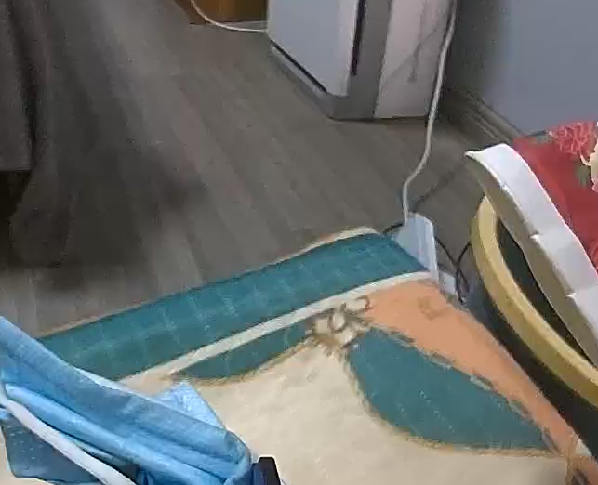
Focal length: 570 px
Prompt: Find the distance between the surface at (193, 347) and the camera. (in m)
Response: 0.318 m

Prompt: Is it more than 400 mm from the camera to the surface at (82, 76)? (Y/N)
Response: Y

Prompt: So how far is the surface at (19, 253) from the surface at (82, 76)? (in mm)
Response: 279 mm

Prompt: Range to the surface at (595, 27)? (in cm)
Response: 79.8 cm

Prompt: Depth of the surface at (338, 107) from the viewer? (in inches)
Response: 43.1 in

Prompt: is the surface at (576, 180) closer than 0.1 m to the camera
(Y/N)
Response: N

